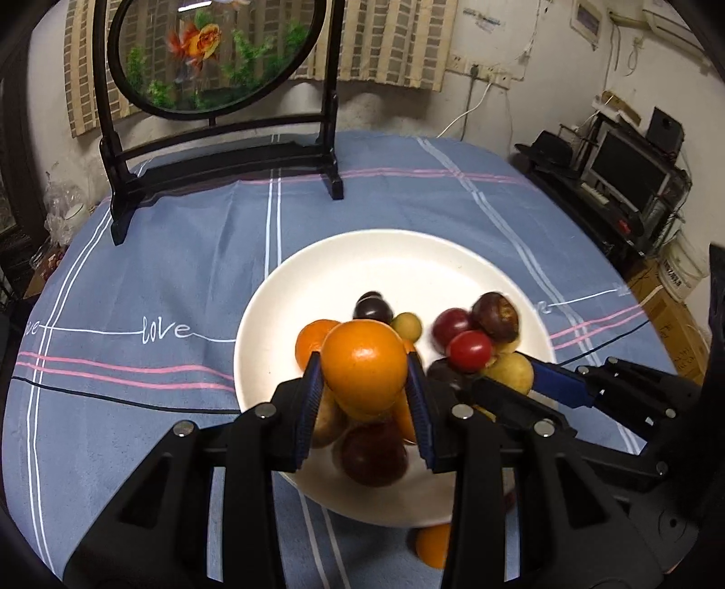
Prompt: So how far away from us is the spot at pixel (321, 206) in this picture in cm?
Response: 36.2

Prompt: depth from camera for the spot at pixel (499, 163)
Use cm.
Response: 52.7

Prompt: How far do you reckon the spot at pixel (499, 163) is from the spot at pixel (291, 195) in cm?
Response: 46.1

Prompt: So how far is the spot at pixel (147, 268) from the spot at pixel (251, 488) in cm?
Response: 30.4

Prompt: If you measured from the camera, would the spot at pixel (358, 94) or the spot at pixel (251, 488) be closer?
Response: spot at pixel (251, 488)

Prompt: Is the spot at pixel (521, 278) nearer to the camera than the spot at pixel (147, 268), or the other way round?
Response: spot at pixel (147, 268)

